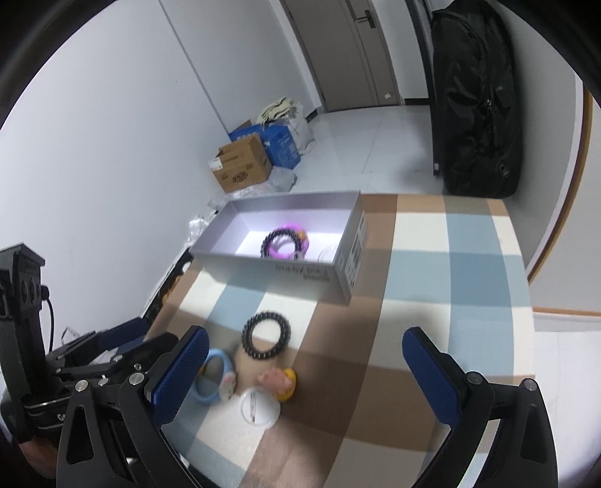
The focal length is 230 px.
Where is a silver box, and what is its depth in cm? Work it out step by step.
Location: (334, 228)
Opposite edges: (271, 292), (285, 193)
Span in pixels = √((285 − 271)² + (292 − 193)²) = 100 px
Real span ≈ 11.4 cm
Depth = focal length × real span ÷ span in pixels = 230 × 11.4 ÷ 100 = 26.2 cm
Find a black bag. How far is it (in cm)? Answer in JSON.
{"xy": [476, 131], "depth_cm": 26.8}
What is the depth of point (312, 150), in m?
1.528
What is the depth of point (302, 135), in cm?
143.5
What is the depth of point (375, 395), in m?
0.149
